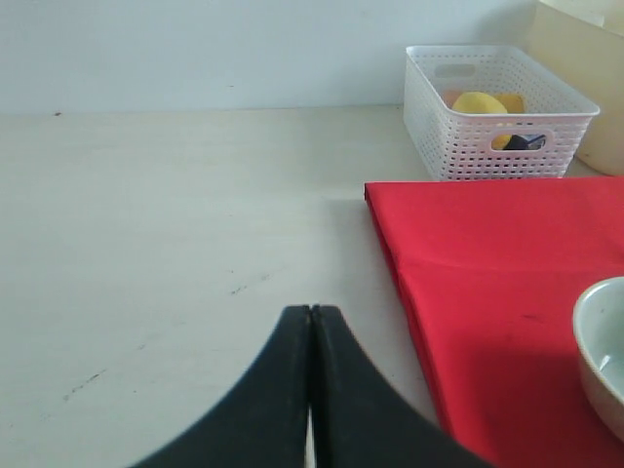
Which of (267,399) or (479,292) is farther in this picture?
(479,292)

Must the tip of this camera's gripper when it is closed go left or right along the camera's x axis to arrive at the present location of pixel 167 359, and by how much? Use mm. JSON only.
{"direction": "left", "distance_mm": 98}

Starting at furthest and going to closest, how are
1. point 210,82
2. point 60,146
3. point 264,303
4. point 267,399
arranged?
point 210,82 > point 60,146 > point 264,303 > point 267,399

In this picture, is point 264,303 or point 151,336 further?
point 264,303

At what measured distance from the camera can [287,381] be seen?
3.19 inches

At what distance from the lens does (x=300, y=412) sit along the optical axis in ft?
0.240

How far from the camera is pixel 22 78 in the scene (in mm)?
612

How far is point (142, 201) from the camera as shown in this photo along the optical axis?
47.9 centimetres

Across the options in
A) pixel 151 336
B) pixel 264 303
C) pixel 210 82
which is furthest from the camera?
pixel 210 82

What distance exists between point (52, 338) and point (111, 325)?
0.128 feet

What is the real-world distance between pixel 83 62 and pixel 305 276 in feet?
1.406

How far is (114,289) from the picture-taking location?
0.380m

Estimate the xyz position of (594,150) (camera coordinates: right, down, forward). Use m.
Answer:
(0.322, -0.070, 0.550)

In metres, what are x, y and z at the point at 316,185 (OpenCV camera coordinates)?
(0.007, -0.028, 0.510)

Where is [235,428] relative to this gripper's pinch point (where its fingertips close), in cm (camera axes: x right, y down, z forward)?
(-1.2, -0.2, -5.3)

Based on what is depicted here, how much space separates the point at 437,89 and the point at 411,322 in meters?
0.405

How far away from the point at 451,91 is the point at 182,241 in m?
0.415

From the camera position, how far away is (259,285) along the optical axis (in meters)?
0.385

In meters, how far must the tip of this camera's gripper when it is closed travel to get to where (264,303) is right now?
0.254

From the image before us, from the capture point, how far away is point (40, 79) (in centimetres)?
61.5

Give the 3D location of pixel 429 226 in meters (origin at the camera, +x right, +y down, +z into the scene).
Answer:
(0.102, 0.012, 0.412)

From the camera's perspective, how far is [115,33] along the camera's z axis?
1.948 feet

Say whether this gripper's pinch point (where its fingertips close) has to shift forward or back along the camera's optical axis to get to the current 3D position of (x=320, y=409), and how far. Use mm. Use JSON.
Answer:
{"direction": "back", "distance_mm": 29}

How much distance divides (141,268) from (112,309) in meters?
0.047

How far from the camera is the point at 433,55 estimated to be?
0.623 metres

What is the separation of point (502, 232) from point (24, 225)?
16.79 inches

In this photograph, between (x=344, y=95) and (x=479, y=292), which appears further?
(x=344, y=95)
